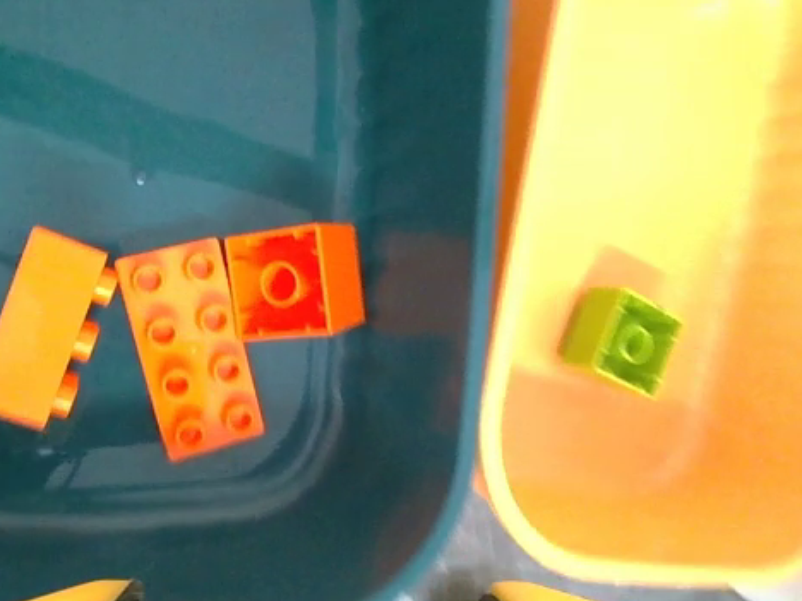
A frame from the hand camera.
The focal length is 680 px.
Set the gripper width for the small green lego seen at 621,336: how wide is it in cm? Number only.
4
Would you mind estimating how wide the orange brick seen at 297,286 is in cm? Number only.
4
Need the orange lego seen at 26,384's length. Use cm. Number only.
5
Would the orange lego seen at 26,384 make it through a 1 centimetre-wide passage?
No.
